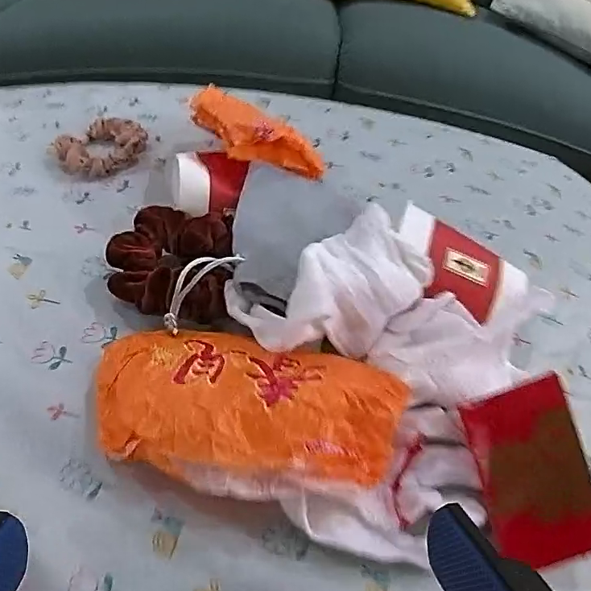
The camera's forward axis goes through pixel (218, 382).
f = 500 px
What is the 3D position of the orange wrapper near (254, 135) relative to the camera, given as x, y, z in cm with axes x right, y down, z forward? (1.9, -13.7, 27.2)
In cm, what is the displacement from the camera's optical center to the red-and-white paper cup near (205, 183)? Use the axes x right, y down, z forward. (-1.1, -10.9, 28.1)
